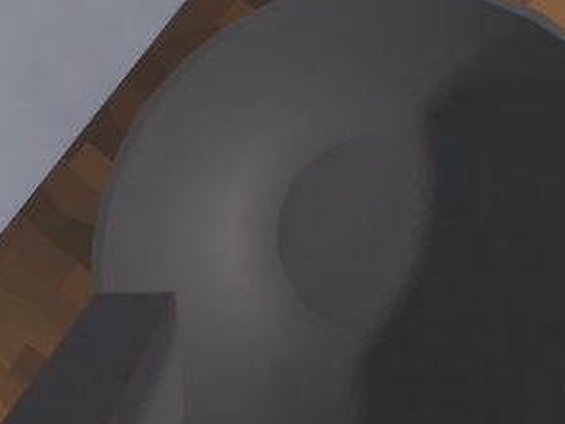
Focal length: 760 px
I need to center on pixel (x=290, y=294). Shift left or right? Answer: Left
